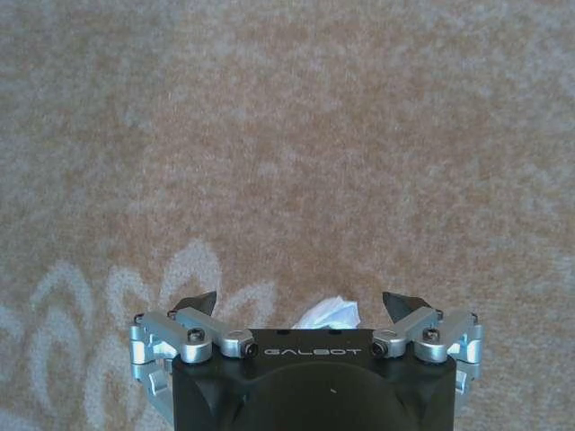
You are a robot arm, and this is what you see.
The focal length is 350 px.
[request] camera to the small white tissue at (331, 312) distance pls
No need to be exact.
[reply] 0.22 meters.
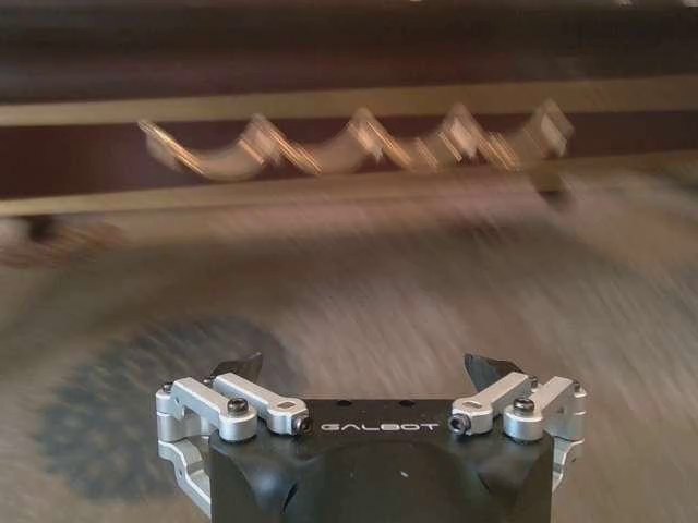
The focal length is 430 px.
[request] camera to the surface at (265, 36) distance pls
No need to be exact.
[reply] 0.38 meters.
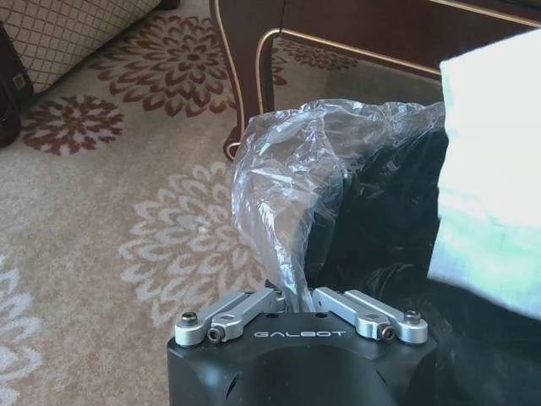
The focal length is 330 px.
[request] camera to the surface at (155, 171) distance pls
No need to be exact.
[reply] 0.73 meters.
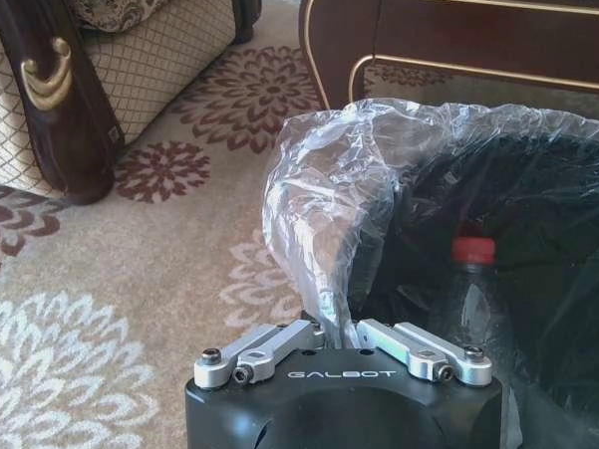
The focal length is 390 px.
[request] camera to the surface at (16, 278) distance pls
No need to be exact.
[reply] 0.71 meters.
